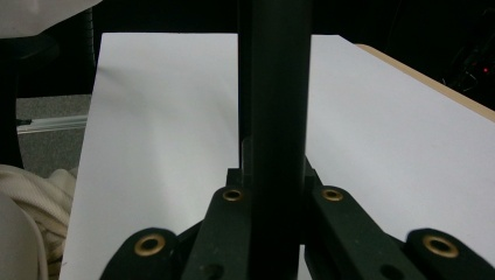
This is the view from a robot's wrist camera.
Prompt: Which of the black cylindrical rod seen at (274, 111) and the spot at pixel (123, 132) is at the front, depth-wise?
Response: black cylindrical rod seen at (274, 111)

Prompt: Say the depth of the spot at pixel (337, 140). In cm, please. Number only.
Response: 26.9

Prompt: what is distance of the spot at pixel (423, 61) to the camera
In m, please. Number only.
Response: 1.386

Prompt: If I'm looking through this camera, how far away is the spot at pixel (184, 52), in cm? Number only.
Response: 40.3

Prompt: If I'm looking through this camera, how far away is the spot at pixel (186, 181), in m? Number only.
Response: 0.203

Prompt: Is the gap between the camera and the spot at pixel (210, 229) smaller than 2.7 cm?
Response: No.

